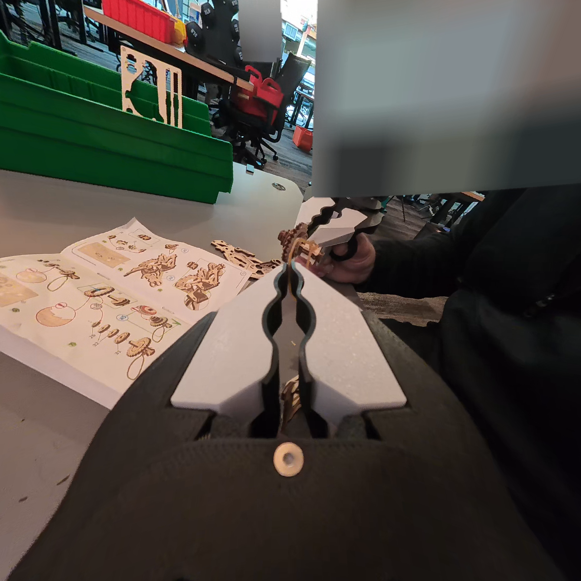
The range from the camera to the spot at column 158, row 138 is 0.31 m.
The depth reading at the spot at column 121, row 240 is 0.27 m.
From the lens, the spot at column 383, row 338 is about 0.08 m away.
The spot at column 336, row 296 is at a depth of 0.10 m.
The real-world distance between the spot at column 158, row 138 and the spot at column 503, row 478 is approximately 0.53 m.
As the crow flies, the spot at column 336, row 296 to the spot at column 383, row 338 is 0.03 m.
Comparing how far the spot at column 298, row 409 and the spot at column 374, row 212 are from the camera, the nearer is the spot at column 298, row 409.
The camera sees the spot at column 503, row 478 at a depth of 0.23 m.
